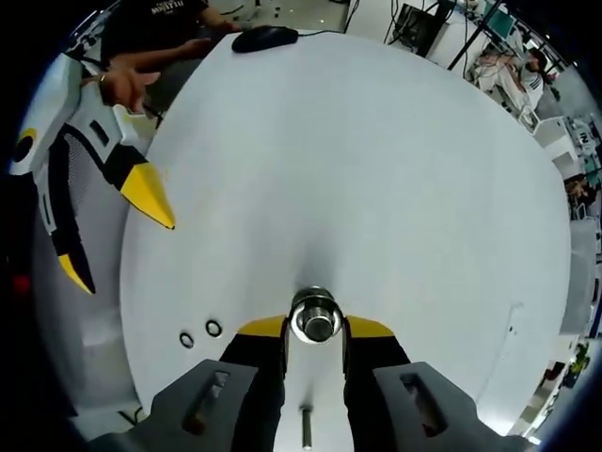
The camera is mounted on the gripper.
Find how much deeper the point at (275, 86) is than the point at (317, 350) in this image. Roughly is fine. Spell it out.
Four centimetres
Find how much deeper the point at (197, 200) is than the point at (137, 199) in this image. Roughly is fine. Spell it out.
Eight centimetres
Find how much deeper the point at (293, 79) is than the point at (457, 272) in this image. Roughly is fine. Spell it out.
Three centimetres
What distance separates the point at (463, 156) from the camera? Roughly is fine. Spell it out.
Nineteen centimetres
